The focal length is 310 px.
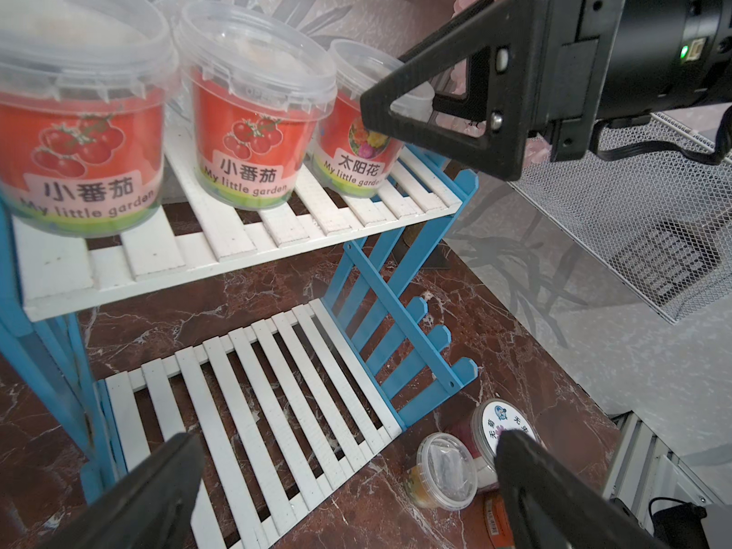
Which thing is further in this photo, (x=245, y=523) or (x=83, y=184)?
(x=245, y=523)

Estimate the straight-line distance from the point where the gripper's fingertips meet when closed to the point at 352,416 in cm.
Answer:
31.2

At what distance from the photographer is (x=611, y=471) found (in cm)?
52.0

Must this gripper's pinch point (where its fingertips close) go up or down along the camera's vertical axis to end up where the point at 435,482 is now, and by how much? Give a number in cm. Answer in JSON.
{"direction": "down", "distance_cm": 15.8}

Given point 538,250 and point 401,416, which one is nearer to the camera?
point 401,416

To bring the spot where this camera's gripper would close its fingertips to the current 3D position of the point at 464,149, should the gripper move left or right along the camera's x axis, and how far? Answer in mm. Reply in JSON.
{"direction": "right", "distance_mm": 53}

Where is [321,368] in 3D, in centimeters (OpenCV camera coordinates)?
(-6.3, 12.3, 42.7)

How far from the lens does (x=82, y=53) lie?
76mm

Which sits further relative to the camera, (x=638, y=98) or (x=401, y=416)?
(x=401, y=416)

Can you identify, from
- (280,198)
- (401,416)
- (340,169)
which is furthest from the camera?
(401,416)

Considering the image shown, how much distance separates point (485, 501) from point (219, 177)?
1.519 ft

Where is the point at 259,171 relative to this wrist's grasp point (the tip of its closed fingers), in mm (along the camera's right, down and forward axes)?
(-45, -96, 48)

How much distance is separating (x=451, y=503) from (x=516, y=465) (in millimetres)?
297

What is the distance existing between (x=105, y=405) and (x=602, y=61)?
43.3 centimetres

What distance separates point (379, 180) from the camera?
21.3 centimetres

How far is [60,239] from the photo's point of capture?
0.110m

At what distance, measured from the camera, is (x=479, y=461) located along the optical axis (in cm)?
37.0

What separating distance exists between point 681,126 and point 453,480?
0.561 meters

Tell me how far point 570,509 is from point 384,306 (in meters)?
0.313

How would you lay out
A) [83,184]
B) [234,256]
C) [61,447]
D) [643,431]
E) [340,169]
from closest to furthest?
1. [83,184]
2. [234,256]
3. [340,169]
4. [61,447]
5. [643,431]

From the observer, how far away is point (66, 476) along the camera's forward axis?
0.859 ft

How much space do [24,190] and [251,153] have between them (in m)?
0.078

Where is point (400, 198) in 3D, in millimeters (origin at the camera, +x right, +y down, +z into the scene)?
(25, -53, 233)

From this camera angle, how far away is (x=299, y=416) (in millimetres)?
357

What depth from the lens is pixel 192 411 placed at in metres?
0.330

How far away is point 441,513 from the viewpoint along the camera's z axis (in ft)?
1.231

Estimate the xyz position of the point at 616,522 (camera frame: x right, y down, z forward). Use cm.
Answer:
(4.7, 4.4, 6.2)
